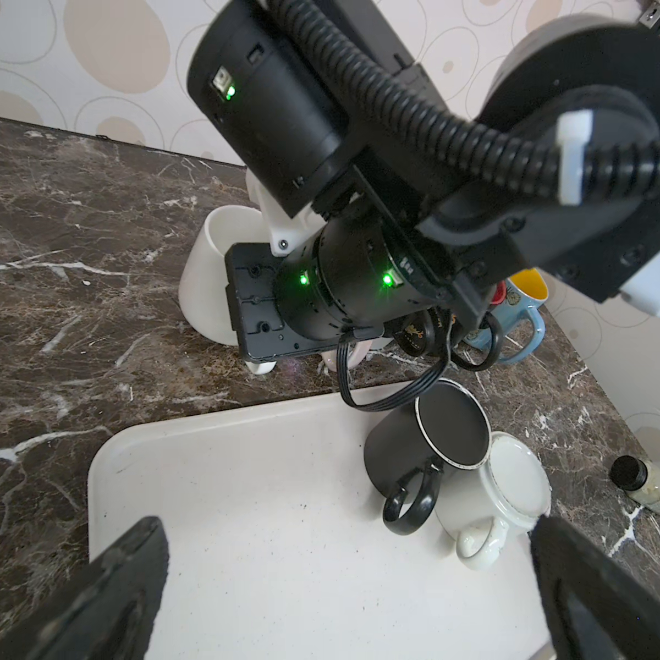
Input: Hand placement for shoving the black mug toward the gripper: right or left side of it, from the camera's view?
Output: Right
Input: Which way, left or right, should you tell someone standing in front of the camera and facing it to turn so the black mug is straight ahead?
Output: Left
